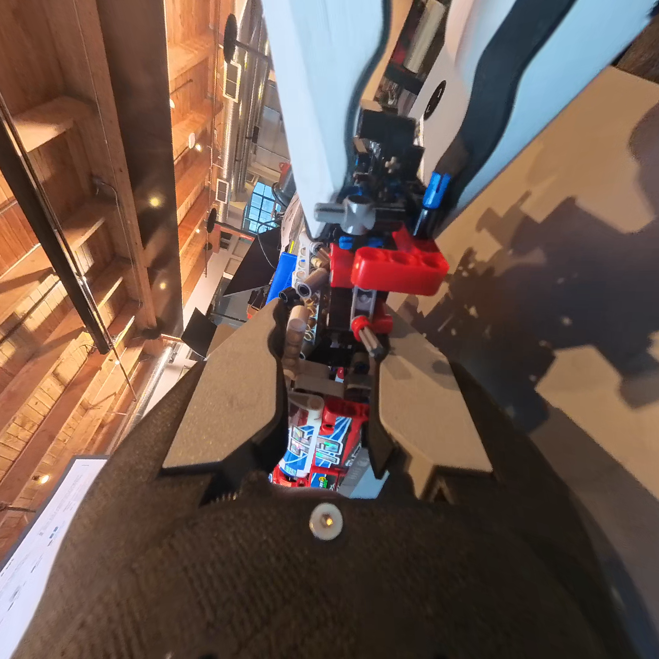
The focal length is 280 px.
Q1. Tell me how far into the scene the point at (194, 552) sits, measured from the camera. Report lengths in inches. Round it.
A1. 2 inches

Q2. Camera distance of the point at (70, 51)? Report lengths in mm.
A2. 2872 millimeters

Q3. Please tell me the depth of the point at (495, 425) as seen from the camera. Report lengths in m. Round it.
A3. 0.07 meters

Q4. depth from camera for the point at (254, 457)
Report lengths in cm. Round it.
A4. 7 centimeters

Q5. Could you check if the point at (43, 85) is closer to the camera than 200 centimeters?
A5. Nope

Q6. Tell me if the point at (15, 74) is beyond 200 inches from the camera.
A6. Nope

